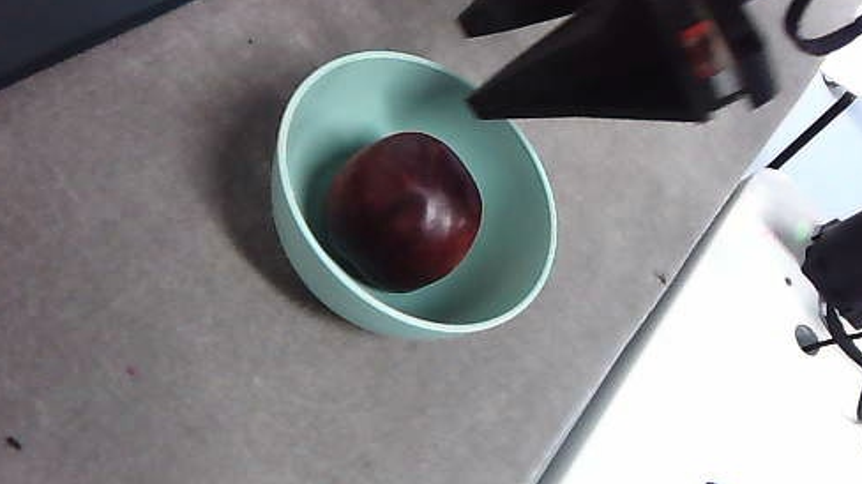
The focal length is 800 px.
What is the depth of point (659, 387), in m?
0.409
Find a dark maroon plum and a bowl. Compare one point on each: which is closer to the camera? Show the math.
Dark maroon plum: pixel (405, 202), depth ~ 30.2 cm
Bowl: pixel (366, 96), depth ~ 33.5 cm
Depths: 30.2 < 33.5
Closer: dark maroon plum
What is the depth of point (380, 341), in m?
0.341
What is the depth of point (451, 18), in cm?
42.9
